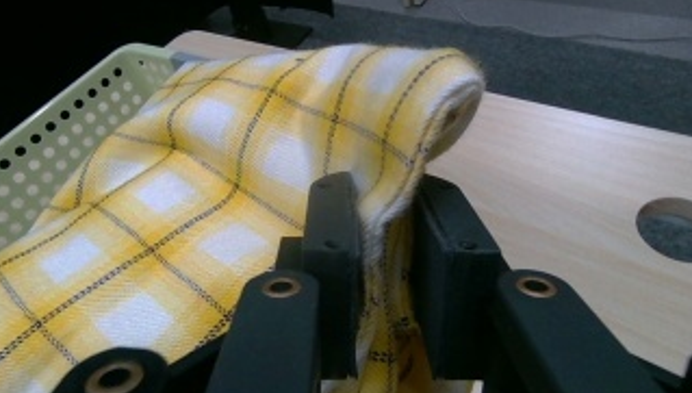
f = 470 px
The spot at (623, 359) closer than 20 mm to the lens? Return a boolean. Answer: False
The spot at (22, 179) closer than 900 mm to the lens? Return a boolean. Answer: True
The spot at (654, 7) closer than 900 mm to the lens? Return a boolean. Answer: False
